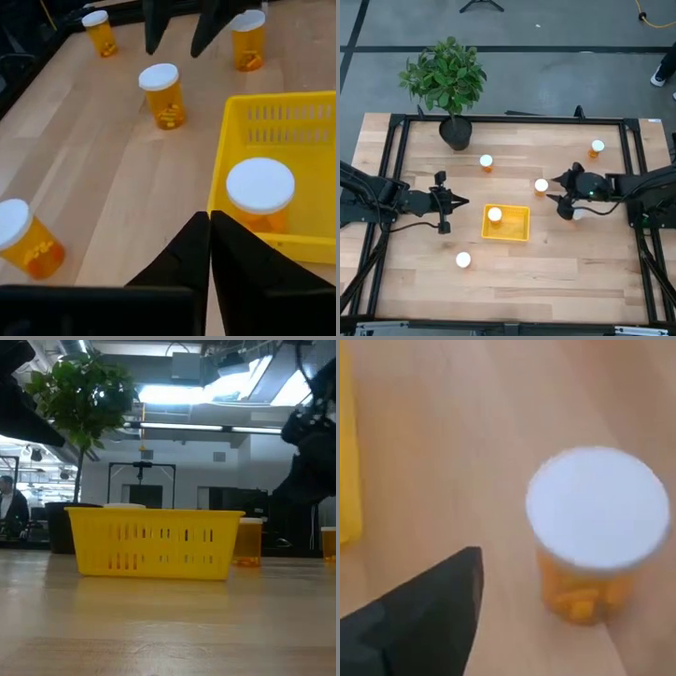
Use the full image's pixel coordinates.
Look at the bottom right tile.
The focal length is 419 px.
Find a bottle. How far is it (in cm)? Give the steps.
Location: (595, 530)
Edge pixels: (536, 545), (669, 519)
Apparent size = √((669 − 536)² + (545 − 519)²) = 136 px
True size ≈ 4.2 cm
Distance from the camera = focal length × true size ÷ apparent size = 419 × 4.2 ÷ 136 = 12.9 cm
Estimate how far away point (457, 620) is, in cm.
8.6
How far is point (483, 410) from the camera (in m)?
0.244
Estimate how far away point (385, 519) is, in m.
0.203
